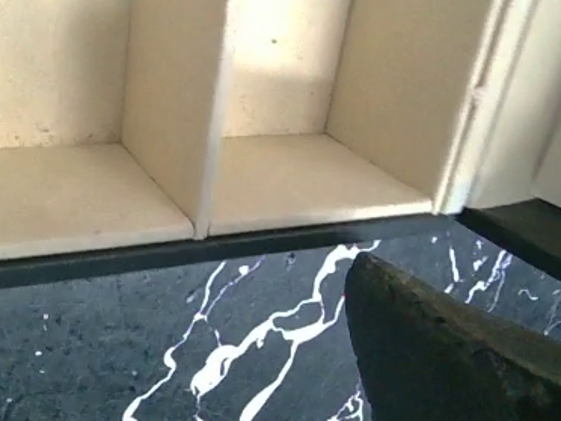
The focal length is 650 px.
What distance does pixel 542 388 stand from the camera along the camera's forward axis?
3.22 inches

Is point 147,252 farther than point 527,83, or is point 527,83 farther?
point 527,83

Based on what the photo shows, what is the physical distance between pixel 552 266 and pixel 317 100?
0.07m

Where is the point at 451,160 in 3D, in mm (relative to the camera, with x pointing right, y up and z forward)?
(36, 11, 149)

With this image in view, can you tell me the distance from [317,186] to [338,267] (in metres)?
0.08

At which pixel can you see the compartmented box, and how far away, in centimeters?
(30, 198), 12.2 centimeters

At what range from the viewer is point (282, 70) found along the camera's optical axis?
0.17 metres

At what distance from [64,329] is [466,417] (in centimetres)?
11.6

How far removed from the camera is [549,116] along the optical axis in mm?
160

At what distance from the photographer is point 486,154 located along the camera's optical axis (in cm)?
15.5

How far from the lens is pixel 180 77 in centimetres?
12.3

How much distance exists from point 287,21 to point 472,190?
0.195ft

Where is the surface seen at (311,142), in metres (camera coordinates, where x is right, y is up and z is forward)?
(0.007, 0.018, 0.175)

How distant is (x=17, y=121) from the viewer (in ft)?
0.46

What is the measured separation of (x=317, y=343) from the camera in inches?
9.23

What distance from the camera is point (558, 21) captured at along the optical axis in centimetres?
14.6

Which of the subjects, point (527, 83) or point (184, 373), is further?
point (184, 373)

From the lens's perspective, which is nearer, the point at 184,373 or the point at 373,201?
the point at 373,201
